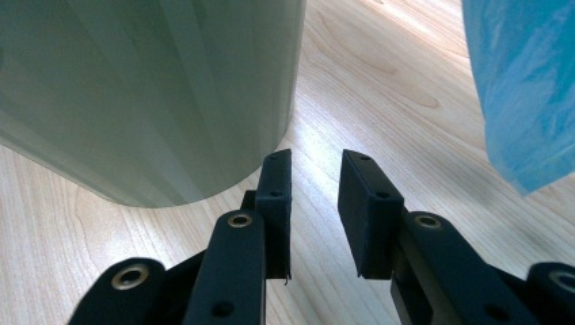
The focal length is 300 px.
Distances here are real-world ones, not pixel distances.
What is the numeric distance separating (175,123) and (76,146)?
0.036 metres

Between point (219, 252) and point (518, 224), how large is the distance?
0.175 m

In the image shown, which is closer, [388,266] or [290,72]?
[388,266]

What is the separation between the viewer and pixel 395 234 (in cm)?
7.7

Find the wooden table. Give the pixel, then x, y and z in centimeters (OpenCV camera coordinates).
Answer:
[407, 87], at (8.9, -5.5, 21.7)

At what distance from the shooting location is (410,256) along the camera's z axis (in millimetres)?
65

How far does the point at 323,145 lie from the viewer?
0.192 meters

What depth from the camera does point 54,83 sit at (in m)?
0.083

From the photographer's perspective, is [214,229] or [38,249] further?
[38,249]

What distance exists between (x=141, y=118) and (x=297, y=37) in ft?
0.275

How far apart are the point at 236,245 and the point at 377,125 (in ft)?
0.526

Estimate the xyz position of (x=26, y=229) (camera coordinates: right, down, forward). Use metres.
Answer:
(-0.148, 0.038, 0.166)

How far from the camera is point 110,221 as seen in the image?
6.62 inches

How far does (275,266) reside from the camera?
8.0cm

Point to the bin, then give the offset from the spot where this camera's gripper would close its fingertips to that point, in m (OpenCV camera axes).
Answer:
(149, 95), offset (-0.055, -0.029, -0.013)

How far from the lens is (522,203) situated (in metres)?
0.167

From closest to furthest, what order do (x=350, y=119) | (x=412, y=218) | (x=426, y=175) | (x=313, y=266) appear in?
1. (x=412, y=218)
2. (x=313, y=266)
3. (x=426, y=175)
4. (x=350, y=119)

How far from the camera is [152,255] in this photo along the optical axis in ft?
0.516

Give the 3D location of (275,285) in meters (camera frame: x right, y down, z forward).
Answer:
(-0.006, 0.062, 0.148)
